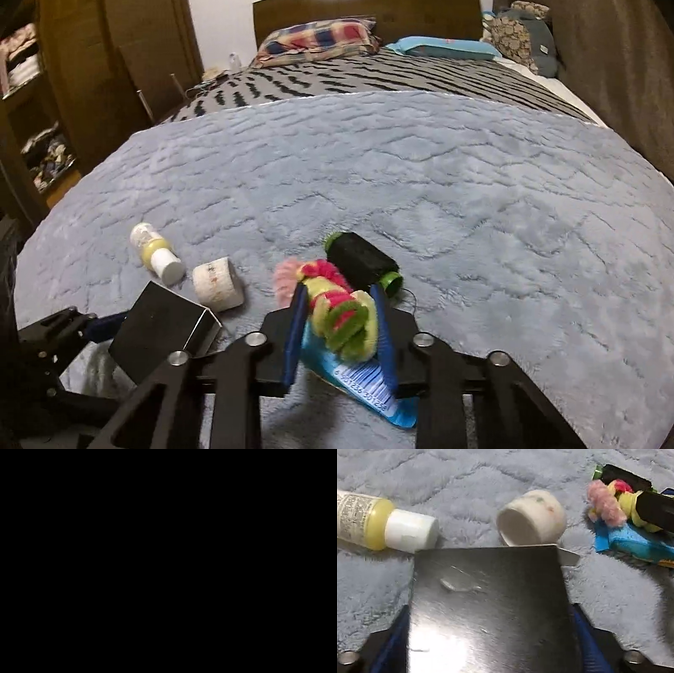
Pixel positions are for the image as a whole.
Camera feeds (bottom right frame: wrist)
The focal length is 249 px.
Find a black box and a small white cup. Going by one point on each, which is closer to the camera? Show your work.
Black box: pixel (492, 623), depth ≈ 9.7 cm
Small white cup: pixel (531, 522), depth ≈ 12.4 cm
Depths: 9.7 < 12.4
Closer to the camera: black box
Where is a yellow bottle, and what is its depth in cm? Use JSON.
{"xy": [371, 520], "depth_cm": 12.6}
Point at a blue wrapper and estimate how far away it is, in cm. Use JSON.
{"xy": [644, 550], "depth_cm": 13.4}
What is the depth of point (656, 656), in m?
0.102
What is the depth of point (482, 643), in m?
0.092
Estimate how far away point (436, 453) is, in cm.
20.6
